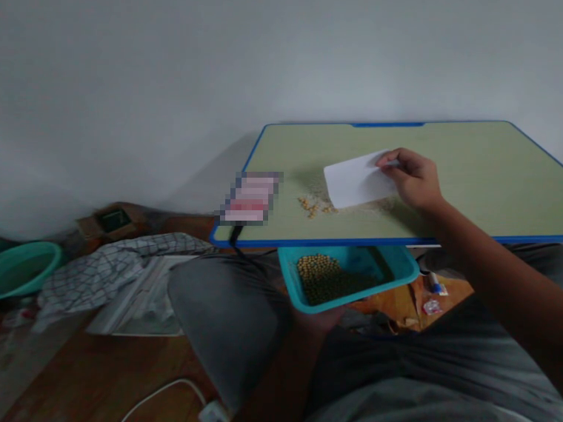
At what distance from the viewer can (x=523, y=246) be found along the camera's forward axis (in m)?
0.369

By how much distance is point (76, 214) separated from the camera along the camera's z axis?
1.253m

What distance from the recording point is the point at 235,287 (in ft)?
1.551

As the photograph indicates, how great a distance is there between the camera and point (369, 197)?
354 mm

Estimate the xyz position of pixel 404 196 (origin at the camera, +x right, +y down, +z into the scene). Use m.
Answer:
(0.161, -0.024, 0.281)

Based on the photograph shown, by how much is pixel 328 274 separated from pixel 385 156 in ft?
0.927

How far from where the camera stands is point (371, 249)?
1.429ft

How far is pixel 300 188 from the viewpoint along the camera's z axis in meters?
0.417

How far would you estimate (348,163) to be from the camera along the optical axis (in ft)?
1.113

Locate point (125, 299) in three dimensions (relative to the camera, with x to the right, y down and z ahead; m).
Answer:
(-0.490, 0.382, 0.972)

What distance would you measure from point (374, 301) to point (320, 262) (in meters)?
0.607

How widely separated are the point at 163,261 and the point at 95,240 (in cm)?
34.5

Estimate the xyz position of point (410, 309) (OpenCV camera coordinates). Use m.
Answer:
(0.465, 0.486, 0.804)

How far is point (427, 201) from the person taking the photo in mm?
268

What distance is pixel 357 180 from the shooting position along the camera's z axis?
1.128 ft

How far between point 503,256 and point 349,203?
220 millimetres

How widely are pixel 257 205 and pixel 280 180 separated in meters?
0.095
